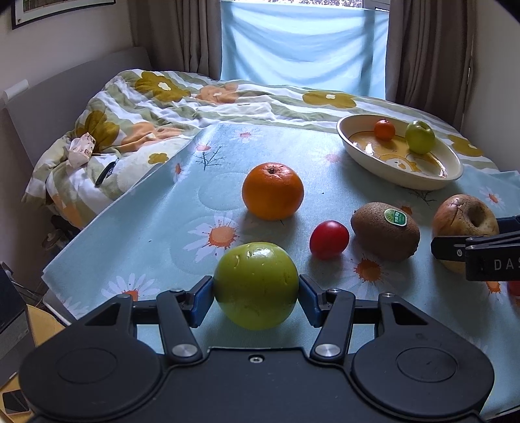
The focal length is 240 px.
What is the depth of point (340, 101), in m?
0.967
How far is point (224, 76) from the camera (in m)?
1.483
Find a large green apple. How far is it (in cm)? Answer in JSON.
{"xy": [255, 279], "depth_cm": 12.2}
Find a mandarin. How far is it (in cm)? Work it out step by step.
Location: (271, 188)
Endpoints: (242, 191), (303, 191)
Apparent size = 303 - 242 = 61 px
Actual size ≈ 5.5 cm
Depth = focal length * actual size / apparent size = 240 * 5.5 / 61 = 21.6 cm
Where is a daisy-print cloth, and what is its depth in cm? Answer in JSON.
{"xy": [165, 235], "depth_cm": 22.0}
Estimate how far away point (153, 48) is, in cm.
121.1
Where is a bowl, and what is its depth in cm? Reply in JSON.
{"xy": [394, 156], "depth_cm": 29.8}
